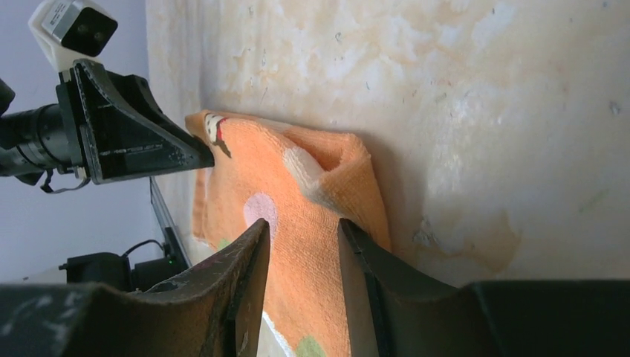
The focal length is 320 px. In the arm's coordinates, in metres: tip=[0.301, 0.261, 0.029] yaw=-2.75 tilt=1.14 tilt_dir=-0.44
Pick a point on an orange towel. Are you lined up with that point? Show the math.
Orange towel: at (287, 189)
Spot straight below the gripper: (327, 221)
Error right in the image ≈ -0.034 m
Error up in the image ≈ 0.011 m
Image right, in the arm's axes = (cos(yaw), sin(yaw)) = (cos(-2.75), sin(-2.75)) = (-0.924, -0.382)
Image up, in the arm's axes = (-sin(yaw), cos(yaw)) = (0.382, -0.924)
Move = error right × image right + error up × image up = -0.034 × (-0.924, -0.382) + 0.011 × (0.382, -0.924) = (0.036, 0.003) m
Goal = tip + move = (0.301, 0.261) + (0.036, 0.003) = (0.337, 0.264) m
Distance to move = √(0.036² + 0.003²) = 0.036 m
Lined up (within 0.02 m)? 0.036 ≥ 0.02, so no
